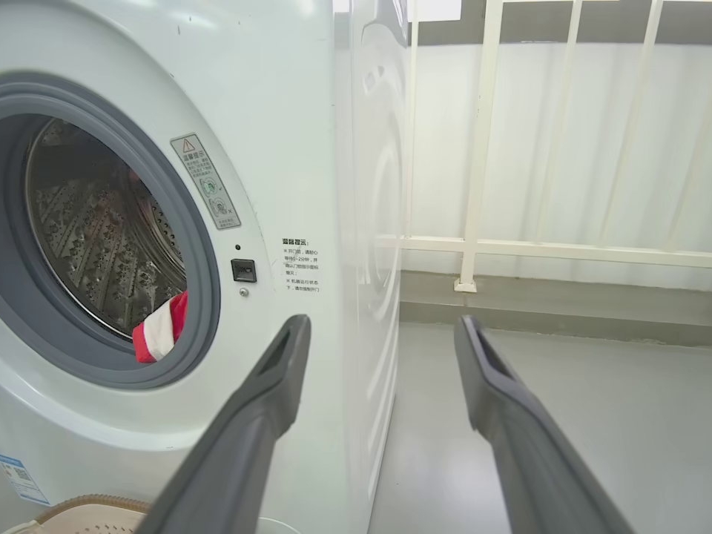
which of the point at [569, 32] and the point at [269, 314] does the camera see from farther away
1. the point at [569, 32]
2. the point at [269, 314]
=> 1
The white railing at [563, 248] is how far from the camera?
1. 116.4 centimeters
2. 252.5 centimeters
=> 1
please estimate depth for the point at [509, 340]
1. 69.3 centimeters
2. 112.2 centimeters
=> 2
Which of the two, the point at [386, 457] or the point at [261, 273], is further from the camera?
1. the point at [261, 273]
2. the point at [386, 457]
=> 2
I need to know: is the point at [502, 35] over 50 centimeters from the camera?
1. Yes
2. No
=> 1
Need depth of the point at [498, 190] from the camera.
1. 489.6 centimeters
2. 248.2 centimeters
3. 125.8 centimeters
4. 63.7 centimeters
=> 3
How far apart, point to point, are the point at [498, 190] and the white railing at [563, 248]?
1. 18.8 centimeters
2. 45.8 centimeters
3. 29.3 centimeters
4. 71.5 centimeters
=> 3
